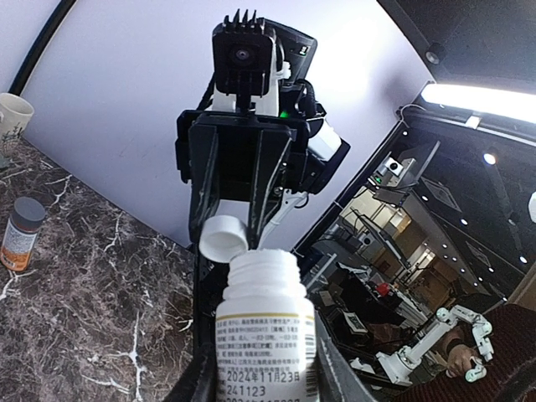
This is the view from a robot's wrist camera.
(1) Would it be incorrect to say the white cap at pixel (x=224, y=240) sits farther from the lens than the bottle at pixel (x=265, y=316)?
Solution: no
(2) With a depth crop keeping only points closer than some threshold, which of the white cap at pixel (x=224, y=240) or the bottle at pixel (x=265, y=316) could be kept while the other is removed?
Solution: the bottle
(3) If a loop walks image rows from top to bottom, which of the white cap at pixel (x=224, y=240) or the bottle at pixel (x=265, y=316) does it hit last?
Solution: the bottle
